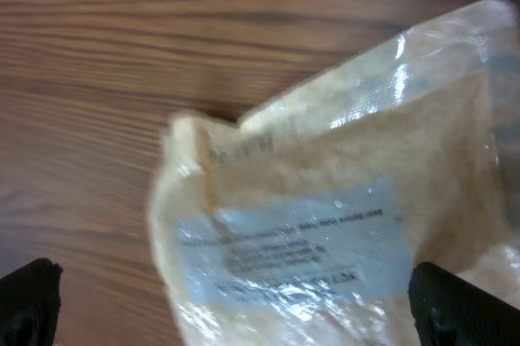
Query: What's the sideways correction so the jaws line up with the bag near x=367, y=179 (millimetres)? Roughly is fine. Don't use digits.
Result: right by forty-two millimetres
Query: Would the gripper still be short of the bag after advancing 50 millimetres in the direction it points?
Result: no
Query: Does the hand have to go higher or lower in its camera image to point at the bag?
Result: up
